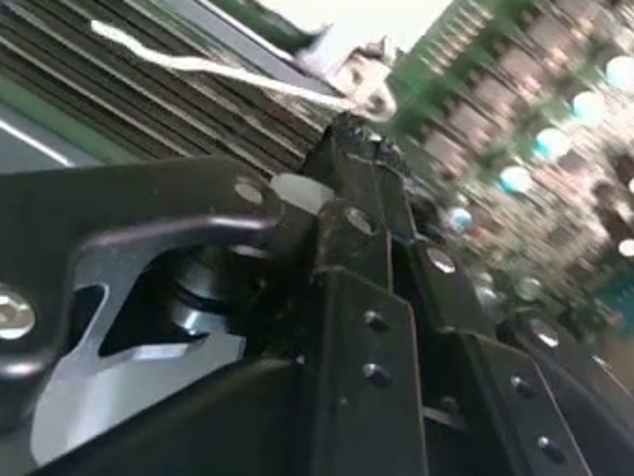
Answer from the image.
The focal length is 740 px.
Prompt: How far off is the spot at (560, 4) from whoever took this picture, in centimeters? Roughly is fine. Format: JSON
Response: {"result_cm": 19}

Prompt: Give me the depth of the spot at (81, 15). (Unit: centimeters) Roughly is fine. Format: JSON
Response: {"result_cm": 19}

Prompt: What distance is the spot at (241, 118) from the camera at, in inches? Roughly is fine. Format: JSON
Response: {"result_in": 8}

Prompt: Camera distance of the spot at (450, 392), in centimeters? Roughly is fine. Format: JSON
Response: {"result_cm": 10}

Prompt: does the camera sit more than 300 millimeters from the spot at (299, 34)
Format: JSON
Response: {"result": false}

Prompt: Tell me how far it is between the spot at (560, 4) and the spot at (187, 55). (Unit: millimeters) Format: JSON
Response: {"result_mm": 99}

